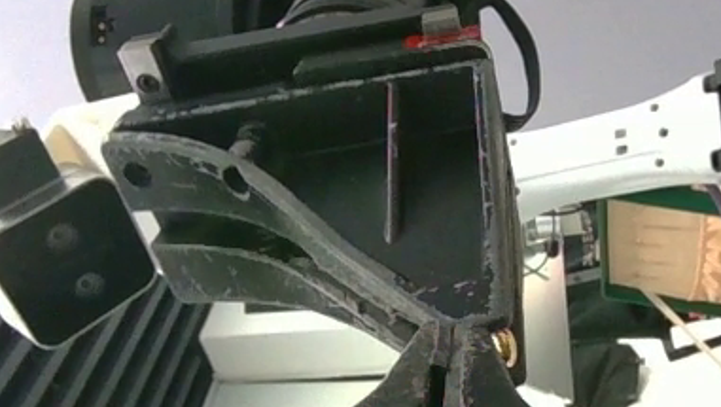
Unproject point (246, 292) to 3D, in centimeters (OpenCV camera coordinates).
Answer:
(-3.0, 2.5, 23.3)

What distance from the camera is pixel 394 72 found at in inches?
8.27

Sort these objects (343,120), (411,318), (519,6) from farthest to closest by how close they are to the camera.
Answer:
(519,6)
(343,120)
(411,318)

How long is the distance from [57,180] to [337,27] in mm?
96

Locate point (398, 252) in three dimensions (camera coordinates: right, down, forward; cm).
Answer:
(0.9, 1.1, 17.6)

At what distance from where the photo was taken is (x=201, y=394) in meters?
3.816

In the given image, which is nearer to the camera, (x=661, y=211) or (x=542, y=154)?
(x=542, y=154)

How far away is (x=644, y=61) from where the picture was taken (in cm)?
77.1

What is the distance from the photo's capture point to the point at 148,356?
351.9 centimetres

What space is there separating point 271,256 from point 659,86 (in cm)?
66.3

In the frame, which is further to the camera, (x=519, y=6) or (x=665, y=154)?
(x=519, y=6)

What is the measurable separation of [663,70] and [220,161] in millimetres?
663

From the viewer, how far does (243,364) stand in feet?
12.581

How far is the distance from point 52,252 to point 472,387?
180 millimetres

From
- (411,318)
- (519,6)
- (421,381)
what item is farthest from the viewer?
(519,6)

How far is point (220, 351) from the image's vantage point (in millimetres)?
3819

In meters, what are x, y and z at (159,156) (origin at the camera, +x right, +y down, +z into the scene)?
(-0.050, -0.012, 0.221)

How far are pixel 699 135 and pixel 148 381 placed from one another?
10.760 feet

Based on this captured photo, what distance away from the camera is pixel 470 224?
0.177 metres

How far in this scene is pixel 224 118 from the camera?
0.723 feet

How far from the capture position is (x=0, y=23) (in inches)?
34.00

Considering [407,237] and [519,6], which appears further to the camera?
[519,6]

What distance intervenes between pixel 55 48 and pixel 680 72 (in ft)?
2.032
